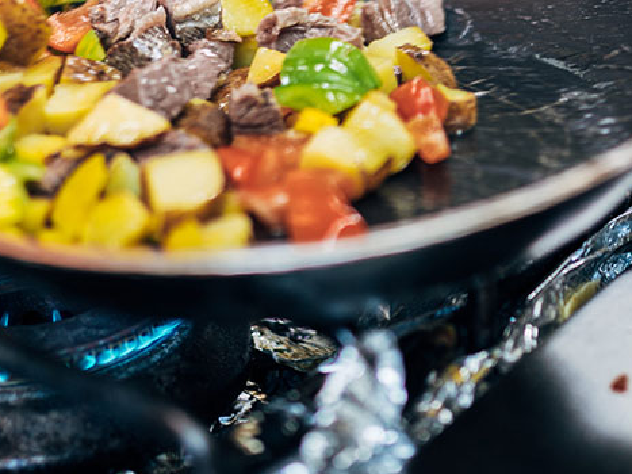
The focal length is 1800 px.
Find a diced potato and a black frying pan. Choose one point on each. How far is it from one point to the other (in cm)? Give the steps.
Diced potato: pixel (117, 123), depth ≈ 54.5 cm
Black frying pan: pixel (535, 130), depth ≈ 59.1 cm
Offset in the image plane ≈ 13.0 cm
Depth offset = 59.1 - 54.5 = 4.6 cm
Distance = √(offset in the image plane² + depth offset²) = √(13.0² + 4.6²) = 13.8 cm
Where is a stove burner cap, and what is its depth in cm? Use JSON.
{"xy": [0, 406], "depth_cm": 54.0}
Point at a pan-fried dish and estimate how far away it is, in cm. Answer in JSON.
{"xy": [150, 98], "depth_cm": 56.6}
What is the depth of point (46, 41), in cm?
61.3
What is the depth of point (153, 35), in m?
0.62
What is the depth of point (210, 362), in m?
0.57
